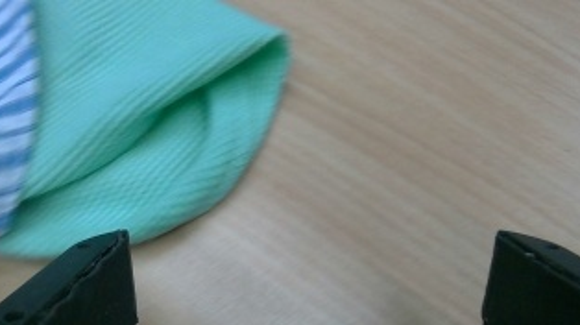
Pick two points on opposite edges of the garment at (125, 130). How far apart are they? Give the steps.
Physical span: about 7.0 cm
Opposite edges: (39, 112), (252, 157)
Apparent span = sqrt((252 - 39)^2 + (157 - 112)^2) = 218 px
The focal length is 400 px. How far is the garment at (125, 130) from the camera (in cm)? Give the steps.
Depth = focal length * physical span / apparent span = 400 * 7.0 / 218 = 12.8 cm
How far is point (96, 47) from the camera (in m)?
0.139
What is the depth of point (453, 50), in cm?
16.8
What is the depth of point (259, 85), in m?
0.145
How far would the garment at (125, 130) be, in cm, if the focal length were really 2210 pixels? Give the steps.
Depth = focal length * physical span / apparent span = 2210 * 7.0 / 218 = 71.0 cm
